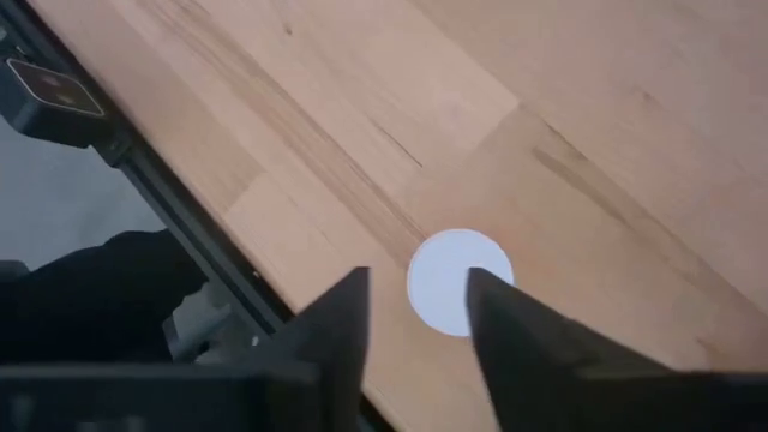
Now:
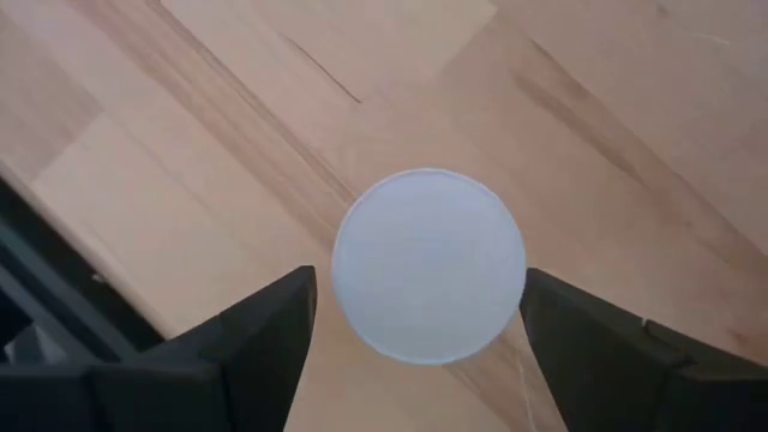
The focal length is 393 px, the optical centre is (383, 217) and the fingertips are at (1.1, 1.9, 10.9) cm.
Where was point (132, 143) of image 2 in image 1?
[280, 192]
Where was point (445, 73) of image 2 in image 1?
[482, 148]
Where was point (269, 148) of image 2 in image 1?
[364, 197]
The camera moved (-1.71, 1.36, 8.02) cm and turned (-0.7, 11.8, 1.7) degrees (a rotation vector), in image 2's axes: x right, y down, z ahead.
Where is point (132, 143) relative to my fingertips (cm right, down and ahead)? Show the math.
Match in image 1: (280, 192)
Lens distortion: small
With the camera's turn undone = (280, 192) rotated by (0.7, -11.8, -1.7) degrees = (186, 190)
Disparity in x = 186 - 132 = 54 px
Pixels from centre = 186 - 383 = -197 px
Depth = (focal length × move right - pixels from centre × move ahead) / disparity = (393 × (-1.71) - (-197) × 8.02) / 54 = (-672.03 - (-1579.94)) / 54 = 907.91 / 54 = 16.8 cm
Right of the camera = (x - centre x) × depth / focal length = (132 - 383) × 16.8 / 393 = -10.7 cm
Down from the camera = (y - centre y) × depth / focal length = (143 - 217) × 16.8 / 393 = -3.2 cm
Offset = (right, down, depth) - fingertips = (-10.7, -3.2, 16.8) - (1.1, 1.9, 10.9) = (-11.8, -5.1, 5.9) cm
Between the fingers? no
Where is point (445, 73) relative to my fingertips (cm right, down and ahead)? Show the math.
Match in image 1: (482, 148)
Lens distortion: small
With the camera's turn undone = (482, 148) rotated by (0.7, -11.8, -1.7) degrees = (397, 143)
Disparity in y = 143 - 73 = 70 px
Pixels from centre = 143 - 217 = -74 px
Depth = (focal length × move down - pixels from centre × move ahead) / disparity = (393 × 1.36 - (-74) × 8.02) / 70 = (534.48 - (-593.48)) / 70 = 1127.96 / 70 = 16.1 cm
Right of the camera = (x - centre x) × depth / focal length = (445 - 383) × 16.1 / 393 = 2.5 cm
Down from the camera = (y - centre y) × depth / focal length = (73 - 217) × 16.1 / 393 = -5.9 cm
Offset = (right, down, depth) - fingertips = (2.5, -5.9, 16.1) - (1.1, 1.9, 10.9) = (1.4, -7.8, 5.2) cm
Between the fingers? no
